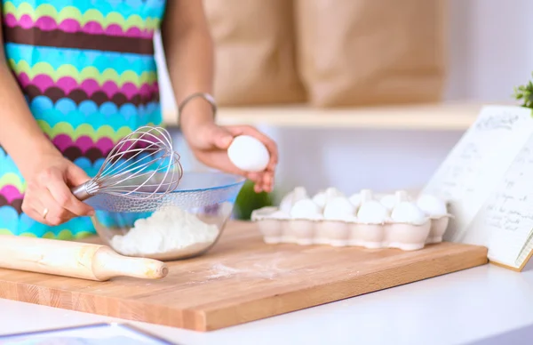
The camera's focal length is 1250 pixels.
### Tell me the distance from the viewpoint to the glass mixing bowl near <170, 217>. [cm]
168 cm

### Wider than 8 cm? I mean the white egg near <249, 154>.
No

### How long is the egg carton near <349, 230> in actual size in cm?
27 cm

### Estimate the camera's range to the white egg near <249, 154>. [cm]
172 cm

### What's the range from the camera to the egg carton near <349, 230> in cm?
173 cm

